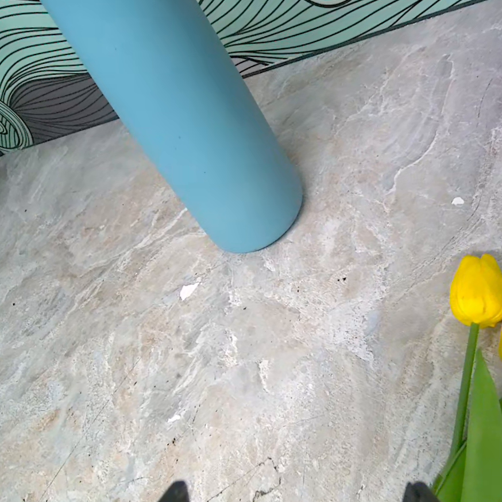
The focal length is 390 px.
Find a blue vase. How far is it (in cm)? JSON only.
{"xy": [122, 6], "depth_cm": 21.5}
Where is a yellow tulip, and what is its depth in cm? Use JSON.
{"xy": [478, 291], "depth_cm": 23.8}
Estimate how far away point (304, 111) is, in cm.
44.9
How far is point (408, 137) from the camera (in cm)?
36.8
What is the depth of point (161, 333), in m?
0.363
